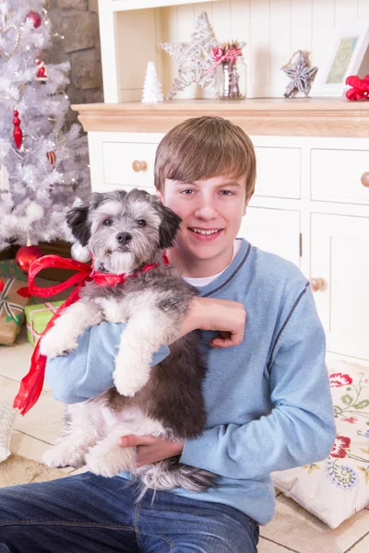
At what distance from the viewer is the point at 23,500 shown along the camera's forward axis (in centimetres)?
144

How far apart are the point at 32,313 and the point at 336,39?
5.87 ft

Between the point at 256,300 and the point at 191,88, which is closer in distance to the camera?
the point at 256,300

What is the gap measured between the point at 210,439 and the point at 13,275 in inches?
109

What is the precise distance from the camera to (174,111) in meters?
3.07

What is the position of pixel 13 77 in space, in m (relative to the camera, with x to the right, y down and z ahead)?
(-0.82, -0.95, 3.47)

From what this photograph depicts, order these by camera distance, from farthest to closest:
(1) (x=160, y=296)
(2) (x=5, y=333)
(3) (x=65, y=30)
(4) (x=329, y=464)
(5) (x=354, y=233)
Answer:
(3) (x=65, y=30), (2) (x=5, y=333), (5) (x=354, y=233), (4) (x=329, y=464), (1) (x=160, y=296)

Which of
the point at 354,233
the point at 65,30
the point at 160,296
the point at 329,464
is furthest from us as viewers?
the point at 65,30

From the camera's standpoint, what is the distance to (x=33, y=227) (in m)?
3.64

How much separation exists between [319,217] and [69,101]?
178 cm

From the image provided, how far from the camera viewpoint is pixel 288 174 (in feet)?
9.25

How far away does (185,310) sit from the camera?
1.36 meters

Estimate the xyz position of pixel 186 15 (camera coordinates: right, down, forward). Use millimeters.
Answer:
(12, -1351, 3730)

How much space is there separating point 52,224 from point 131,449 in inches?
94.3

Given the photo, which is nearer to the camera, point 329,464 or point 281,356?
point 281,356

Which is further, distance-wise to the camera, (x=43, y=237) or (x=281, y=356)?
(x=43, y=237)

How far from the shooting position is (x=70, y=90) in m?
4.04

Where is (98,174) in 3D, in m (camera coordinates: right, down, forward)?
(-0.42, -0.49, 3.49)

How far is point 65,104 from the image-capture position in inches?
148

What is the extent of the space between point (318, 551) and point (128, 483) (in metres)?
0.60

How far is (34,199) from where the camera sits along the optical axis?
3.70 m

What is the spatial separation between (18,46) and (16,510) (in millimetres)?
2629

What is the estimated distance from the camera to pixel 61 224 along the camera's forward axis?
367cm
